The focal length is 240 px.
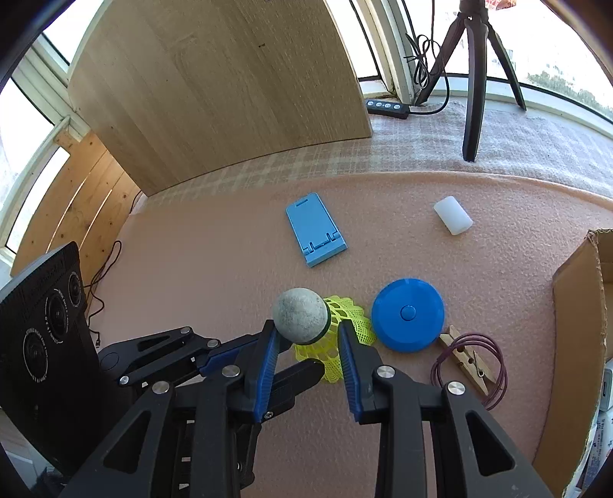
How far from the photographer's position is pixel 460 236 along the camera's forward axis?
157mm

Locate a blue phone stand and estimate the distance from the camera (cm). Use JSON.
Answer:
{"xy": [316, 234], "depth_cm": 20.7}

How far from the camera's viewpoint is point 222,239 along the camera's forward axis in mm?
267

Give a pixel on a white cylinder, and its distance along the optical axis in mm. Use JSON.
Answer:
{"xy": [452, 215], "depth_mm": 156}

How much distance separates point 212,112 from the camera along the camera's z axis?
261 mm

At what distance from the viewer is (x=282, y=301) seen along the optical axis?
107mm

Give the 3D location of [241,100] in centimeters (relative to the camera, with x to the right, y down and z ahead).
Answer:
(-8.5, -21.0, 24.0)

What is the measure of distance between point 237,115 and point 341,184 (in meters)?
0.178

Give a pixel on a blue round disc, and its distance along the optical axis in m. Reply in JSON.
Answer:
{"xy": [408, 314], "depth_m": 0.140}

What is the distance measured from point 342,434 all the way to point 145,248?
16.50 inches

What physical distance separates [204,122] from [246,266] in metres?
0.234

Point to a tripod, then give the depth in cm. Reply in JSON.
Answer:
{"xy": [475, 96], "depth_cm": 13.7}

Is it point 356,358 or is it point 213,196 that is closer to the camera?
point 356,358

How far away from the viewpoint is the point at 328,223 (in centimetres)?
20.7

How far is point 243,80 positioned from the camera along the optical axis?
0.214m

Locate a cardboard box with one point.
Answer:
[579,345]

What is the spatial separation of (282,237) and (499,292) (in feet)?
0.640

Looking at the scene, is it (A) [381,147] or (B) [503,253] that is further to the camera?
(A) [381,147]

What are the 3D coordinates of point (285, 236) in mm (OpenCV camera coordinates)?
(-22, -28, 228)

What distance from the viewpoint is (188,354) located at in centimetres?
10.7

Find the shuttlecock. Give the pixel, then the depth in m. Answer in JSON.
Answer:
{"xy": [300, 315], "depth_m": 0.100}

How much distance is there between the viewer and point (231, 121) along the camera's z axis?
10.66 inches

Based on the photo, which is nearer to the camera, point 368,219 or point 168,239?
point 368,219
